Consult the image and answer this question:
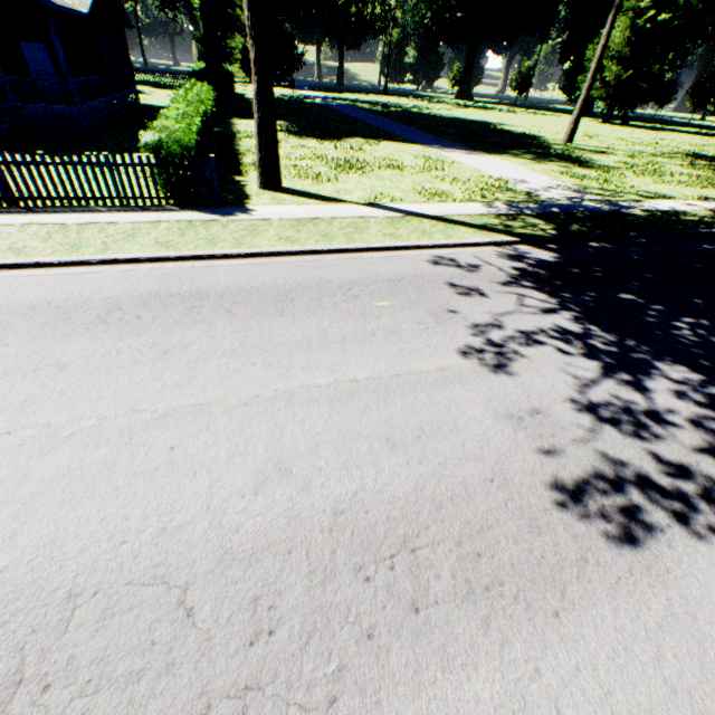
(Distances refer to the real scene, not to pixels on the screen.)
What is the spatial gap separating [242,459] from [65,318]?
13.8 feet

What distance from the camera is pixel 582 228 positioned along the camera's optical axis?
11.0m

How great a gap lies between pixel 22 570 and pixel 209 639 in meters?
1.71

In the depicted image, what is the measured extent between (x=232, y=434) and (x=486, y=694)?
10.6 ft

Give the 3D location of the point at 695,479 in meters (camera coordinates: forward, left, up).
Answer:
(4.17, -3.94, -1.43)

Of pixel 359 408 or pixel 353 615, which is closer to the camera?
pixel 353 615

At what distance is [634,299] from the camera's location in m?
7.66

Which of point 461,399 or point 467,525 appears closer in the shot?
point 467,525

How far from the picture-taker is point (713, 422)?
4918 mm

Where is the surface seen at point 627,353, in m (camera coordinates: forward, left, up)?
(6.07, -4.58, 0.07)

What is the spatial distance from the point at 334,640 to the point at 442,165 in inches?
753

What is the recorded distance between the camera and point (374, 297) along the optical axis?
22.7ft

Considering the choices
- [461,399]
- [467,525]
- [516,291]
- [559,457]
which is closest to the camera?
[467,525]

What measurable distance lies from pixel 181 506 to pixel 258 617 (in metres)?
1.27

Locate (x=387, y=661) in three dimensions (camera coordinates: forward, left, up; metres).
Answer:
(2.66, -0.22, -2.27)

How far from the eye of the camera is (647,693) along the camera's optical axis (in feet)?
8.66

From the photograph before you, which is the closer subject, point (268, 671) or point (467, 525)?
point (268, 671)

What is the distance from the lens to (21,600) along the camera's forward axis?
2.79 meters

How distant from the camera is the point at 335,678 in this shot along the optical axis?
2.57 meters

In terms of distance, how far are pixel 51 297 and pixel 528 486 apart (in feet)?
25.8

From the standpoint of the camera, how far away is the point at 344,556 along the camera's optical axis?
3.21m

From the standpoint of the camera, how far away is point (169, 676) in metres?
2.51

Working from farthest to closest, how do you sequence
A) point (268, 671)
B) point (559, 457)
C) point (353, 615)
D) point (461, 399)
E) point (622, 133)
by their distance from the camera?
point (622, 133) > point (461, 399) > point (559, 457) > point (353, 615) > point (268, 671)
